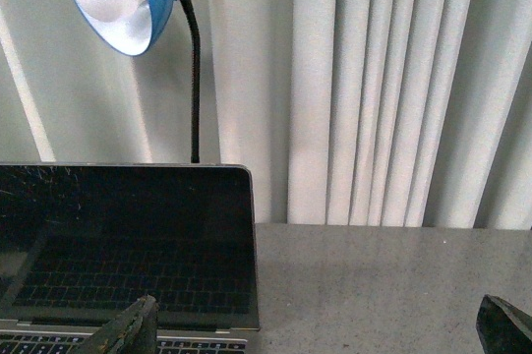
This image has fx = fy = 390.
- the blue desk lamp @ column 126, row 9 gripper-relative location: 14.9cm left, then 5.9cm up, then 33.0cm forward.
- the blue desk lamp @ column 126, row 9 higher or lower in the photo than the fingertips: Higher.
